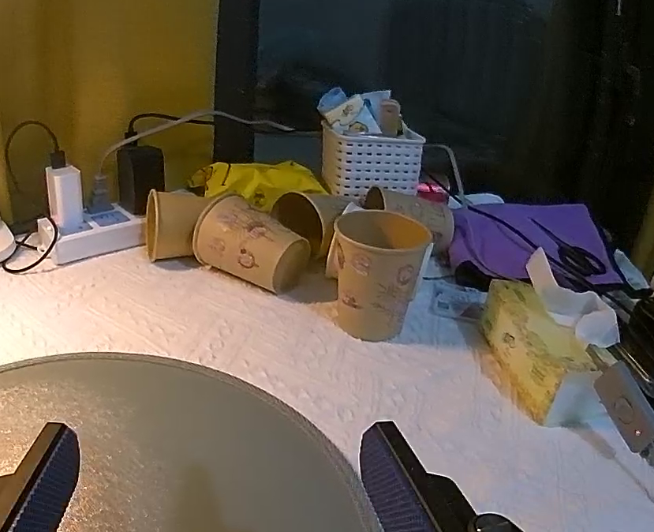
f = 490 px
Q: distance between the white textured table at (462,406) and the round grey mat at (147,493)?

211 mm

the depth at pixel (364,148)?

500 mm

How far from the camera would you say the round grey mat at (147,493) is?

217 mm

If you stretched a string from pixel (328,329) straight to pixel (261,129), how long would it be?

311 mm

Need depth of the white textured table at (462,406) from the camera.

316 mm

